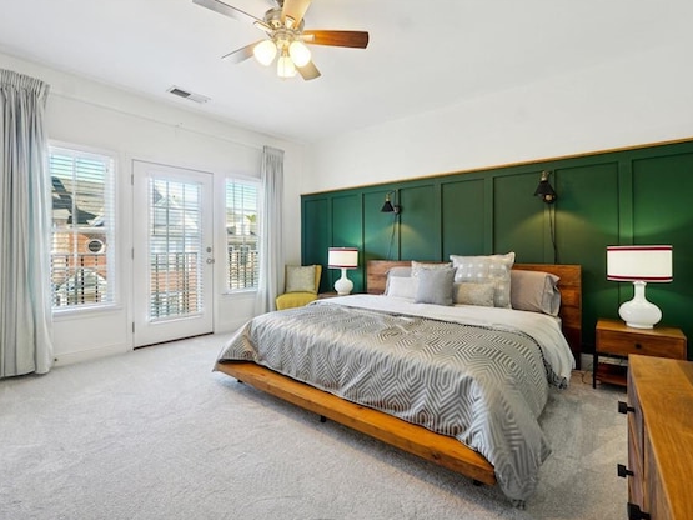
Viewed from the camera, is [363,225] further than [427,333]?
Yes

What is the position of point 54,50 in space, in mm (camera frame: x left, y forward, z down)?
(2522, 3085, -1811)

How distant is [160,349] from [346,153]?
3578 millimetres

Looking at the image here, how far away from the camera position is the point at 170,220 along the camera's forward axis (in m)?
4.31

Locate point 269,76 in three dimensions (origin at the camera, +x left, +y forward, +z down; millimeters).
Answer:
(756, 3458, -1801)

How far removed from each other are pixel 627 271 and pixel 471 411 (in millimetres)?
1901

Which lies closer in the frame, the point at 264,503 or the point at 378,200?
the point at 264,503

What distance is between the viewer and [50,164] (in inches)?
136

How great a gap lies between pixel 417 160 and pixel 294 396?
326cm

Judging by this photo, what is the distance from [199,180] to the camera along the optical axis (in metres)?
4.55

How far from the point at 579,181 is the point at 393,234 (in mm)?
2149

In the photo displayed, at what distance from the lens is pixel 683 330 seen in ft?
9.41

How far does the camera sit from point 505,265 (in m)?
3.33

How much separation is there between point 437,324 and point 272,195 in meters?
3.53

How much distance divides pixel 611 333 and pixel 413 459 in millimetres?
1933

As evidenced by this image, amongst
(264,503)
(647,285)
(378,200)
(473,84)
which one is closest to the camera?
(264,503)

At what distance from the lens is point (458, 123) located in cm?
406

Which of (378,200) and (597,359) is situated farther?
(378,200)

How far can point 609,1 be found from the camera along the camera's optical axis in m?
2.36

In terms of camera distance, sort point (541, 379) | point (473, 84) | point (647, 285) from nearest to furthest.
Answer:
point (541, 379) → point (647, 285) → point (473, 84)

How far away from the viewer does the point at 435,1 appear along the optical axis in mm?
2379

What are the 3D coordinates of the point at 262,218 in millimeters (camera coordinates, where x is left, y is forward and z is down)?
(1212, 5134, -613)

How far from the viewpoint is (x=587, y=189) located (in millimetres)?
3285
